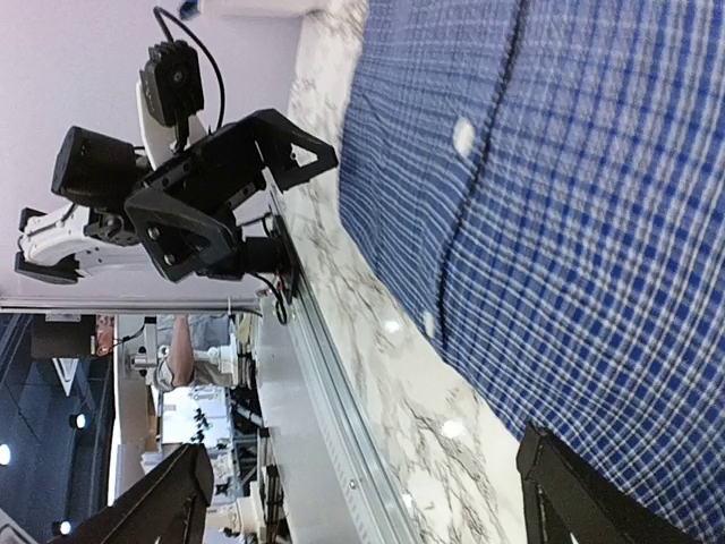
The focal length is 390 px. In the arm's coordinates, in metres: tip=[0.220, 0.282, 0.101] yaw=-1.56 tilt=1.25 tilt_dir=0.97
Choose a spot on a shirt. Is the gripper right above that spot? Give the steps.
Shirt: pixel (589, 170)
Spot straight below the gripper: (547, 421)
Error right in the picture ≈ 0.033 m
Error up in the picture ≈ 0.079 m
Picture right, in the arm's axes = (cos(yaw), sin(yaw)) = (cos(-1.56), sin(-1.56)) = (0.011, -1.000)
Picture up, in the arm's axes = (-sin(yaw), cos(yaw)) = (1.000, 0.011)
Move = error right * picture right + error up * picture up = 0.033 * (0.011, -1.000) + 0.079 * (1.000, 0.011) = (0.079, -0.032) m
Target = tip + move = (0.220, 0.282) + (0.079, -0.032) = (0.299, 0.250) m
Distance to move = sqrt(0.079^2 + (-0.032)^2) = 0.085 m
Lined up (within 0.02 m)? 0.085 >= 0.02, so no
